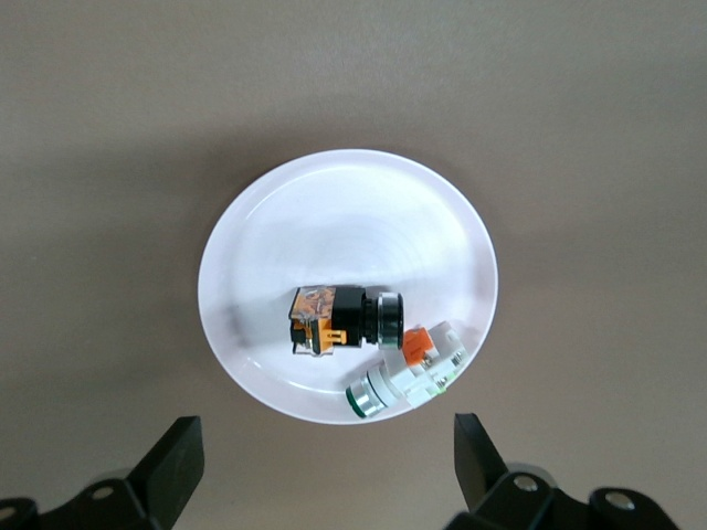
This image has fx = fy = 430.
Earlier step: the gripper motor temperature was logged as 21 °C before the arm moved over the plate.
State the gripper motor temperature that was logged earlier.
The gripper motor temperature was logged as 21 °C.
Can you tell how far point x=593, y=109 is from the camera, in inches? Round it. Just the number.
10
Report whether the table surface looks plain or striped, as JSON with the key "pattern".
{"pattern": "plain"}
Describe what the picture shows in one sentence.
Two switch-like electrical components, one mostly black and orange and the other mostly white with an orange part, rest on a round white plate on a plain greyish-brown surface, with black gripper fingers at the bottom edge.
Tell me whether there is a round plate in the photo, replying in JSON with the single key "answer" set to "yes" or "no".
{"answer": "yes"}
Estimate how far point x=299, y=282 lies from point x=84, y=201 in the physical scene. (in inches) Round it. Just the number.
5
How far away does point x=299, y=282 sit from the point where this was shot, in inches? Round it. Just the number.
11
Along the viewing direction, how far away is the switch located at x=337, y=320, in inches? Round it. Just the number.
10
